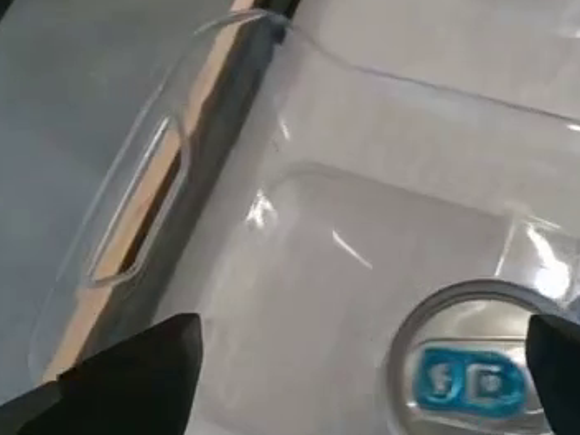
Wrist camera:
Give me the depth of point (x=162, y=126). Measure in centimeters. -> 31.9 cm.
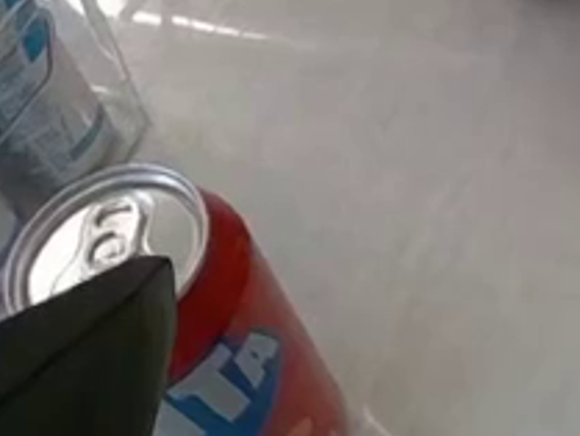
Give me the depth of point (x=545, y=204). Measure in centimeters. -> 35.6 cm.
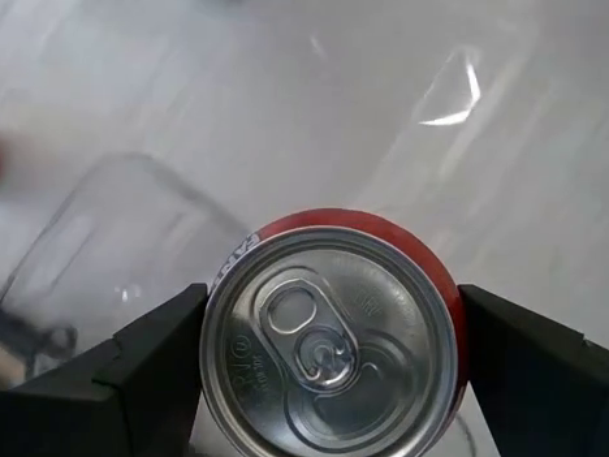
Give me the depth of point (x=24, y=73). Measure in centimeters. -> 36.6 cm.
